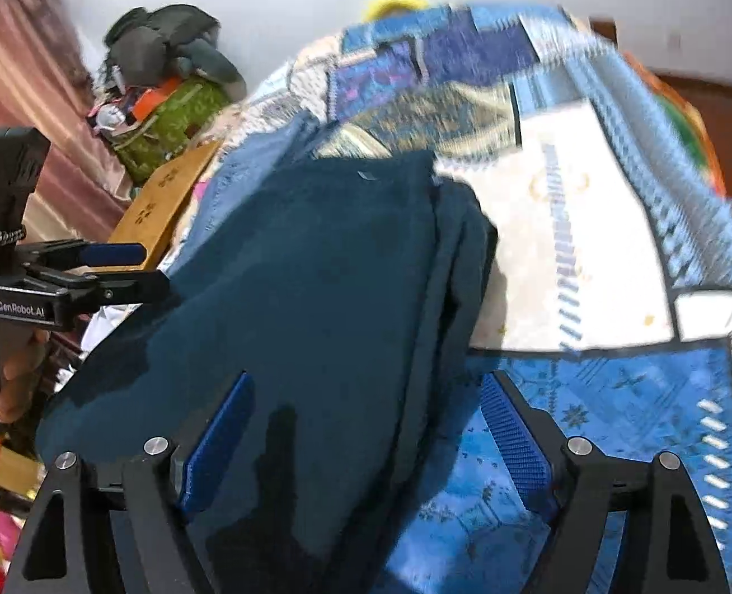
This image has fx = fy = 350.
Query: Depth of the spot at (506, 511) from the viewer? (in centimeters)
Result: 11.8 cm
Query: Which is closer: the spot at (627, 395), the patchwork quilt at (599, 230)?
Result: the spot at (627, 395)
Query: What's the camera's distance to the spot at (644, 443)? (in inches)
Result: 4.3 in
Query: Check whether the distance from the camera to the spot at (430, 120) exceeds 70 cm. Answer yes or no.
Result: no
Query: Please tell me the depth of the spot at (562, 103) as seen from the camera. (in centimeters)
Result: 29.8 cm
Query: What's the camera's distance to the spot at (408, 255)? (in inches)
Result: 6.3 in
